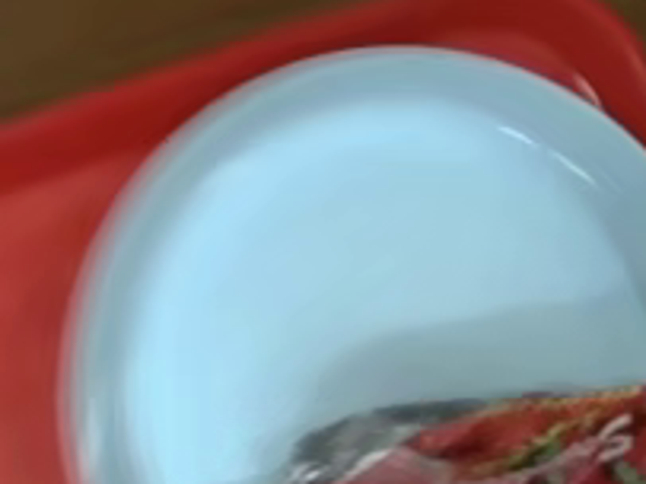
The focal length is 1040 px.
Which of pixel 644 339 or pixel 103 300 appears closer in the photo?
pixel 103 300

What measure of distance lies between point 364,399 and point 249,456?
0.04m

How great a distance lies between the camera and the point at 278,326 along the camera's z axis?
11.18 inches

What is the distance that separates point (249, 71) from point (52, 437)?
112 millimetres

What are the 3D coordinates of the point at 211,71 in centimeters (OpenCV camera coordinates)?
(-2.9, -4.5, 28.7)

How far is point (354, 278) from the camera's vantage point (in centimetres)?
29.0

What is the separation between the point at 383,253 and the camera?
292 millimetres

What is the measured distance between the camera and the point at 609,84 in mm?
311

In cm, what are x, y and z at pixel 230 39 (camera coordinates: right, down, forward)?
(-2.5, -5.6, 30.6)

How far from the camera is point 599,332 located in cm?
29.5

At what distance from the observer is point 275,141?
0.29 meters

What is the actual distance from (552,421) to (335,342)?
0.07 meters

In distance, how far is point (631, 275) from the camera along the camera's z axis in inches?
11.68

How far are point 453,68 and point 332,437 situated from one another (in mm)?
107

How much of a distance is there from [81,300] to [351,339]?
0.07m

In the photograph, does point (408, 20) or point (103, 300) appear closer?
point (103, 300)

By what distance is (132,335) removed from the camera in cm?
27.3

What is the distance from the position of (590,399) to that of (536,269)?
0.04 m

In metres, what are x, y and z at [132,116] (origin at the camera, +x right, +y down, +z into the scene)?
(-0.050, -0.032, 0.286)

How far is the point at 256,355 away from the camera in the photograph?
282mm
